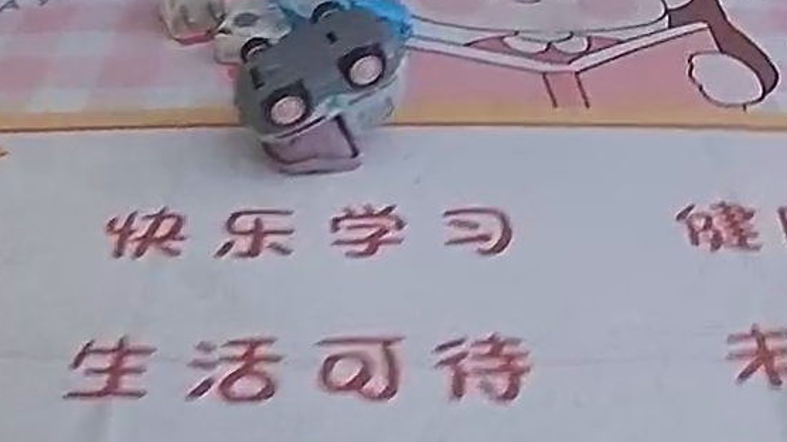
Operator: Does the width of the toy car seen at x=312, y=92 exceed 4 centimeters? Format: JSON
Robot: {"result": true}
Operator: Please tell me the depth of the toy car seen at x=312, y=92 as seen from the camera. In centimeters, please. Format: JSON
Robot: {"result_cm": 35.6}
